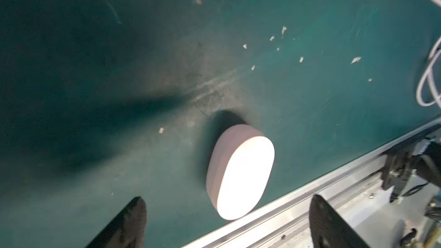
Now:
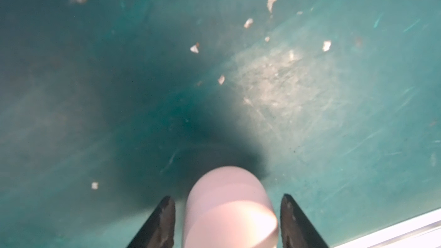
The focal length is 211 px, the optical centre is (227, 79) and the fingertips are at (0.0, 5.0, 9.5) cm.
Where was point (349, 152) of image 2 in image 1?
[300, 125]
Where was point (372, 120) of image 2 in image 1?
[312, 107]
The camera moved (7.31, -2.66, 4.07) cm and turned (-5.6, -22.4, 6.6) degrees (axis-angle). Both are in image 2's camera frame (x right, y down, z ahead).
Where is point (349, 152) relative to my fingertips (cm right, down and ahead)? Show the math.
Same point in image 1: (300, 125)
Lens distortion: small
Corrected for the turn = (300, 125) rotated by (5.6, 22.4, -6.6) degrees = (416, 96)
Disparity in x = 416 − 349 = 67 px
Pixels from centre = 416 − 227 = 189 px
Depth = (focal length × move right − pixels from centre × move ahead) ÷ disparity = (211 × 7.31 − 189 × 4.07) ÷ 67 = (1542.41 − 769.23) ÷ 67 = 773.18 ÷ 67 = 11.5 cm
Right of the camera ≈ 6.7 cm
Down from the camera ≈ 3.7 cm
Offset = (right, down, depth) − fingertips = (6.7, 3.7, 11.5) − (0.0, 5.0, 9.5) = (6.7, -1.3, 2.0) cm
Would closing now pinch that exact spot? no
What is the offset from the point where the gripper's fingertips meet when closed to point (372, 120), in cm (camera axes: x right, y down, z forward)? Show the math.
Same point in image 1: (312, 107)
Lens distortion: small
Corrected for the turn = (312, 107) rotated by (5.6, 22.4, -6.6) degrees = (434, 73)
Disparity in x = 434 − 372 = 62 px
Pixels from centre = 434 − 227 = 207 px
Depth = (focal length × move right − pixels from centre × move ahead) ÷ disparity = (211 × 7.31 − 207 × 4.07) ÷ 62 = (1542.41 − 842.49) ÷ 62 = 699.92 ÷ 62 = 11.3 cm
Right of the camera ≈ 7.8 cm
Down from the camera ≈ 2.0 cm
Offset = (right, down, depth) − fingertips = (7.8, 2.0, 11.3) − (0.0, 5.0, 9.5) = (7.8, -3.0, 1.8) cm
Would closing now pinch that exact spot? no
